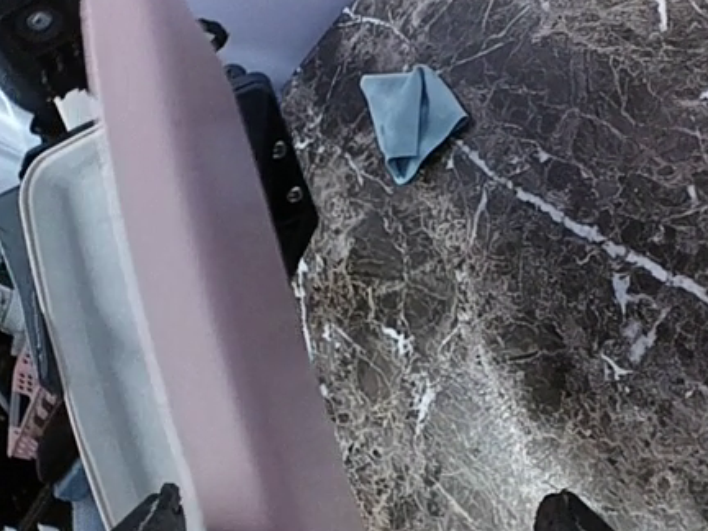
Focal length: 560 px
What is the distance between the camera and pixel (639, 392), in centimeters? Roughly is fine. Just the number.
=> 21
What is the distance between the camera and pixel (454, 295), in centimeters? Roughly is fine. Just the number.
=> 31
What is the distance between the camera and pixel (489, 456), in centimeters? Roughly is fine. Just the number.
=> 26
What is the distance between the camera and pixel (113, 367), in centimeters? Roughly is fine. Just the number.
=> 17
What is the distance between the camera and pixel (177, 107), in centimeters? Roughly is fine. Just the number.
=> 9
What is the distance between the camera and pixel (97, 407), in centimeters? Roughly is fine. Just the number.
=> 17
